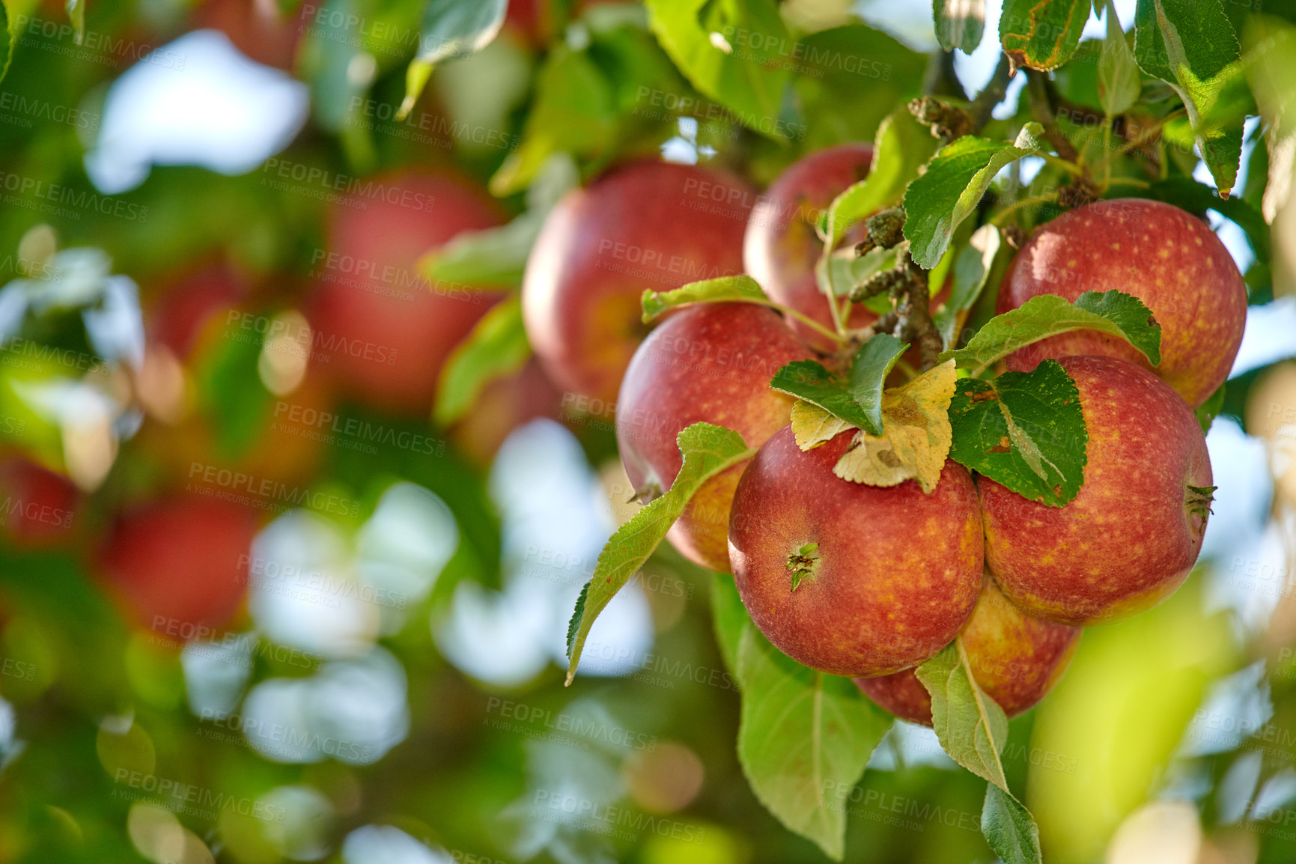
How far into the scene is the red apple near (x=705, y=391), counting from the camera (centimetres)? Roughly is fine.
approximately 52 centimetres
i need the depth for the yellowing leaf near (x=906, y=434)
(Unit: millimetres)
approximately 460 millimetres
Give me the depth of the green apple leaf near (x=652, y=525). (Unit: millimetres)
approximately 487 millimetres
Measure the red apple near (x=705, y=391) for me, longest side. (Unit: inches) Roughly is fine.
approximately 3 inches
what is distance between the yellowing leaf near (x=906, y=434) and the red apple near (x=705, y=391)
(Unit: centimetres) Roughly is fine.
approximately 8 centimetres
